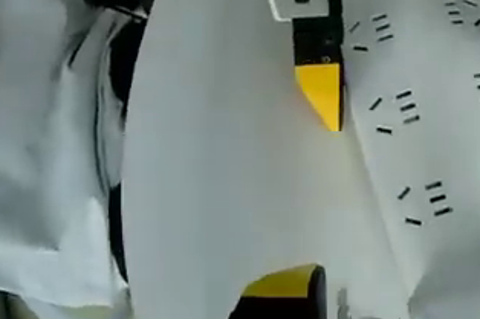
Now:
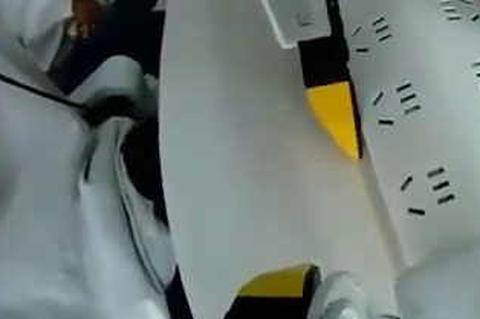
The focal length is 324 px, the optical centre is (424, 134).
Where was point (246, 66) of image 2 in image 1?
[231, 19]
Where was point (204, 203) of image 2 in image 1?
[155, 142]
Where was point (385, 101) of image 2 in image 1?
moved
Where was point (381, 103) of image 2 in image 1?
moved
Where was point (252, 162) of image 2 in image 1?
[206, 120]
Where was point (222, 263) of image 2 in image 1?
[156, 203]
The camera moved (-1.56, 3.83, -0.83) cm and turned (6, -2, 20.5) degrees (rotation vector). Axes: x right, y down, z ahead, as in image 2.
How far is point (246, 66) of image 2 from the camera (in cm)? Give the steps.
Match in image 1: (231, 19)
Lens distortion: too large to triangulate
Depth ~ 19.9 cm
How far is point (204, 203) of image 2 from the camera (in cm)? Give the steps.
Match in image 1: (155, 142)
Lens distortion: too large to triangulate
Depth ~ 16.7 cm
